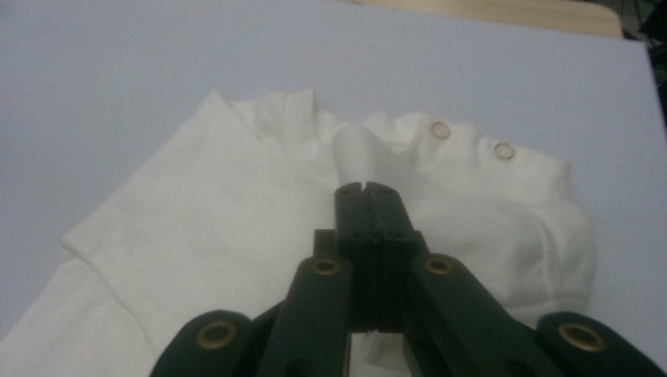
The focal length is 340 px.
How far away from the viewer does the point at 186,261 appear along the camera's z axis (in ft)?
0.584

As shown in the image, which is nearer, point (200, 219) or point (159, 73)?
point (200, 219)

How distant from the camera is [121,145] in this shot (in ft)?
0.763

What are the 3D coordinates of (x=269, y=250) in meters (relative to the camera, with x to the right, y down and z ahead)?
(-0.033, 0.032, 0.179)

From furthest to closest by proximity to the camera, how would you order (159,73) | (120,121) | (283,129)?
(159,73)
(120,121)
(283,129)

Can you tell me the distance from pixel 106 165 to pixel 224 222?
0.101 m

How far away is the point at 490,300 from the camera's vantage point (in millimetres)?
55

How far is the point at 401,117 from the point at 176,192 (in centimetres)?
14.5

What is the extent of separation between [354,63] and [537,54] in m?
0.142

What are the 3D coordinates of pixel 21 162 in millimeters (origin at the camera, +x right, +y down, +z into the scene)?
(-210, -18, 229)

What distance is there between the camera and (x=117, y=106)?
0.254 m

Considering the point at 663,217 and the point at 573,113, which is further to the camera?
the point at 573,113

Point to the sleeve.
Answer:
(361, 154)

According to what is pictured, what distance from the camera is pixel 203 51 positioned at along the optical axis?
286 millimetres

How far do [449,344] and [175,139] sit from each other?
0.214 m

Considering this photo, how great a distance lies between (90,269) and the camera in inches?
7.05

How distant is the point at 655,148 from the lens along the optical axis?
211 millimetres

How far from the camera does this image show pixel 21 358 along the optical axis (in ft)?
0.516
